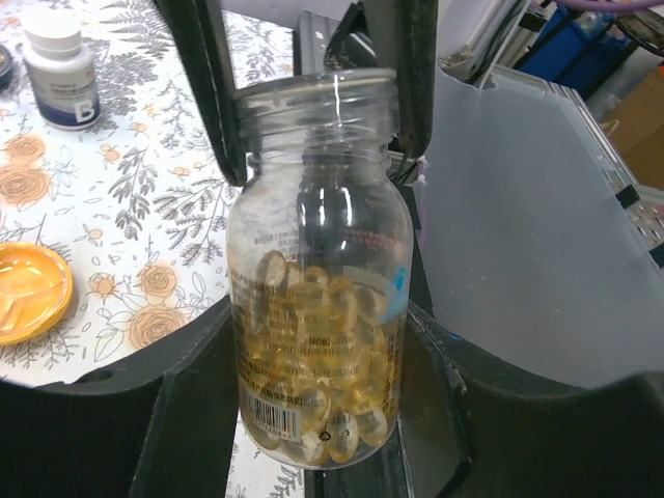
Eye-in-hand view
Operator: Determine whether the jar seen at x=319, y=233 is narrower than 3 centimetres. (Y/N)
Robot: N
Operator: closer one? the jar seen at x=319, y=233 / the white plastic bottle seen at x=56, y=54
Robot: the jar
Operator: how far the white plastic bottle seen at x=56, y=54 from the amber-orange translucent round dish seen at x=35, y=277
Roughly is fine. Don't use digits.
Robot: eighteen centimetres
